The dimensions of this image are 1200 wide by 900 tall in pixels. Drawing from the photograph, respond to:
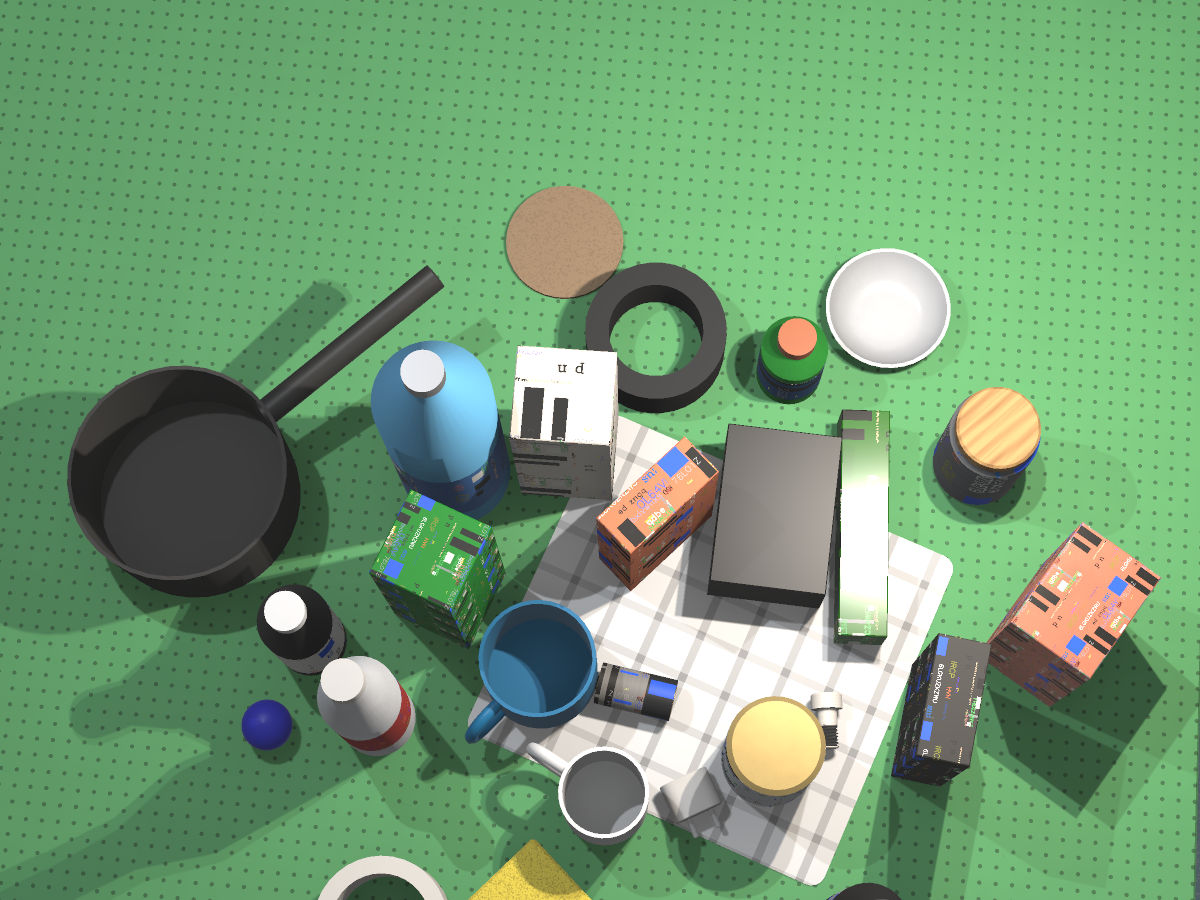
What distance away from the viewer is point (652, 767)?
5.974 ft

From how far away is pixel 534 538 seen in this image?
1865 millimetres

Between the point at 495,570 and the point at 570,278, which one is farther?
the point at 570,278

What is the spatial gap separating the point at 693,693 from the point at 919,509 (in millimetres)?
236

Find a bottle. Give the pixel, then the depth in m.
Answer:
(301, 629), 1.719 m

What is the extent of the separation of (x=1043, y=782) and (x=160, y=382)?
76.3 centimetres

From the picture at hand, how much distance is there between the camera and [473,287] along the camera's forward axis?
191.4 centimetres

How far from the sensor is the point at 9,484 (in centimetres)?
188.2

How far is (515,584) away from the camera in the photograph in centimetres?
185.7

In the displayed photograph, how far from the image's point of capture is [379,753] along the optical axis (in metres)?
1.810

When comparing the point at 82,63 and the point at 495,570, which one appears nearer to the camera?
the point at 495,570

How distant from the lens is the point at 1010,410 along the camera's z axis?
5.751 ft

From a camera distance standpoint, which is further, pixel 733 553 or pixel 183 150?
pixel 183 150

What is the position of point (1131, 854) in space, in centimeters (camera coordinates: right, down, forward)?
(41.4, 31.5, 180.1)

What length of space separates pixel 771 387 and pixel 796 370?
0.174 feet

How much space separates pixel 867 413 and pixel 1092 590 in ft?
0.826

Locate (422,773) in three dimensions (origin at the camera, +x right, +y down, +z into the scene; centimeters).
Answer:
(-14.0, 25.5, 182.3)

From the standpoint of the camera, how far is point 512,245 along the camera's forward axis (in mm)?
1918
